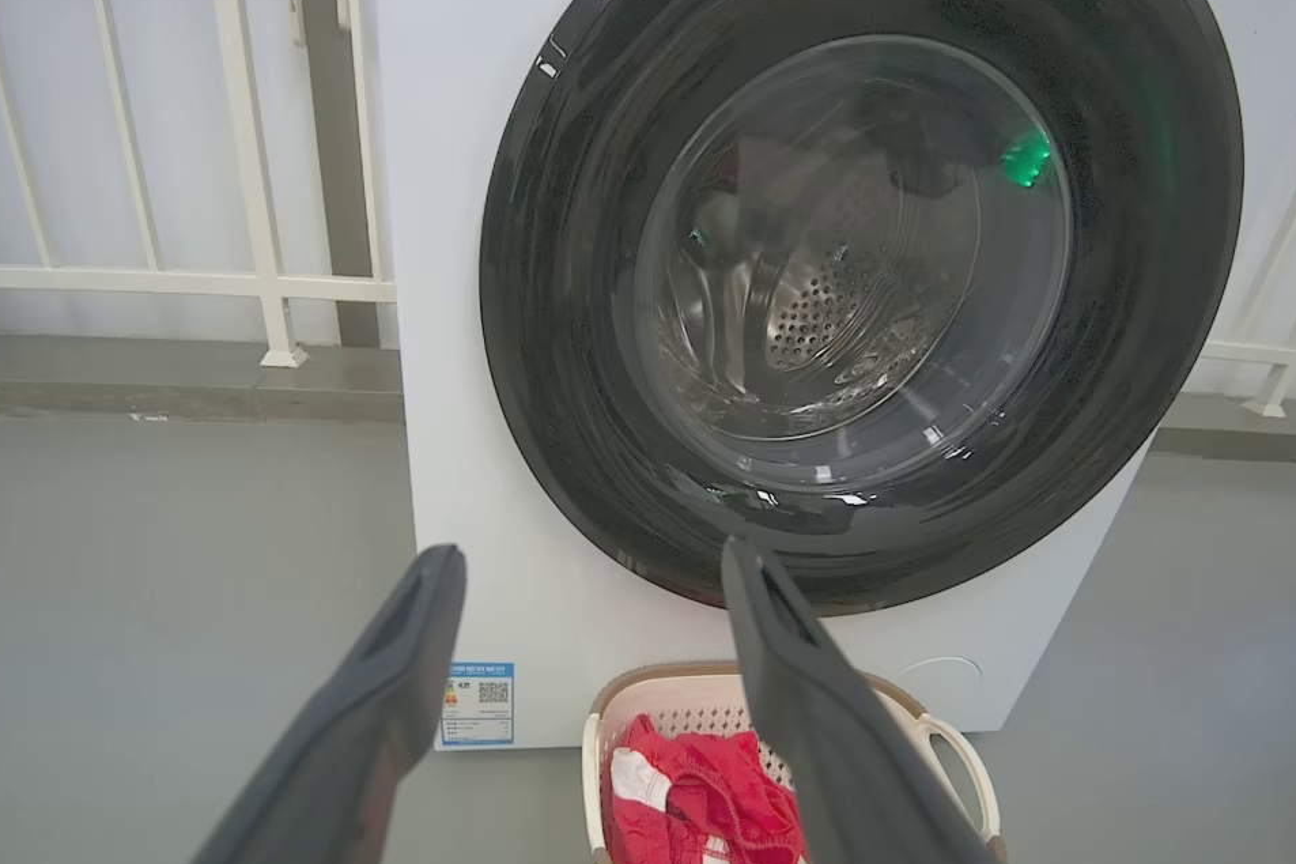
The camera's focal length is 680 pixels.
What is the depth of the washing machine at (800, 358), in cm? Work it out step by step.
Physical size ≈ 51.3 cm
Edge pixels: (403, 358), (1194, 358)
Apparent size = 1194 − 403 = 791 px
Distance from the camera = focal length × physical size / apparent size = 680 × 51.3 / 791 = 44.1 cm
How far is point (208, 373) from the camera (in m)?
1.144
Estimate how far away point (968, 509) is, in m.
0.484
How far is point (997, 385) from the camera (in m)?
0.484
